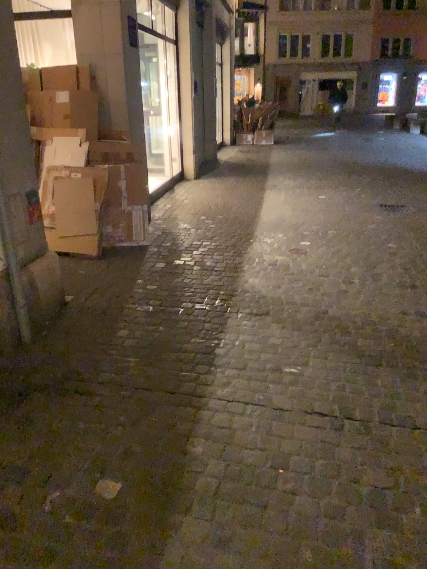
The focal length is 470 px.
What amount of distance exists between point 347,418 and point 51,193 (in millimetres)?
3446

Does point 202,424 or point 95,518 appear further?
point 202,424

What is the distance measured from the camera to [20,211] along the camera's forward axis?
2826 millimetres

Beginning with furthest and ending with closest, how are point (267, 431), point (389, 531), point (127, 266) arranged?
point (127, 266) > point (267, 431) > point (389, 531)

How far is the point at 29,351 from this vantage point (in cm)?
275

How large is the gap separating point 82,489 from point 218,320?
1.55 metres

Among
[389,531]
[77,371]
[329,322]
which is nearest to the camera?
[389,531]

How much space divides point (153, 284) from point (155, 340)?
0.92 metres

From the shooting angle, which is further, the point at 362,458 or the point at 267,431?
the point at 267,431

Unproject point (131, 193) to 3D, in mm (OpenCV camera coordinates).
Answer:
(-829, -865, 4816)

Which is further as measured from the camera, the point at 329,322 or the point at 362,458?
the point at 329,322

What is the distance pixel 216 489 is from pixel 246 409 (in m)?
0.52

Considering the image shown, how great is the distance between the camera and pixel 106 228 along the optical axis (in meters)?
4.73

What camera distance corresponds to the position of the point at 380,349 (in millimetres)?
2793

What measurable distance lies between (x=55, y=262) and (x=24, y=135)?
87 cm

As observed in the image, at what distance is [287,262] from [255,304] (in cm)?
98

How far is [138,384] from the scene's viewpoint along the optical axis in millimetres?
2439

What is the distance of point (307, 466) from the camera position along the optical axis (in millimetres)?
1889

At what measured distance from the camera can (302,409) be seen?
2.25 meters

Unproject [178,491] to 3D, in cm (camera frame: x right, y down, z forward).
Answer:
(-13, 80, 178)

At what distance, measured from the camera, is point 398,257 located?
4.34 meters

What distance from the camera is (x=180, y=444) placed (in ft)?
6.62

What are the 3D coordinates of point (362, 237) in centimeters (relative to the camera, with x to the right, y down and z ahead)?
(157, -42, 493)
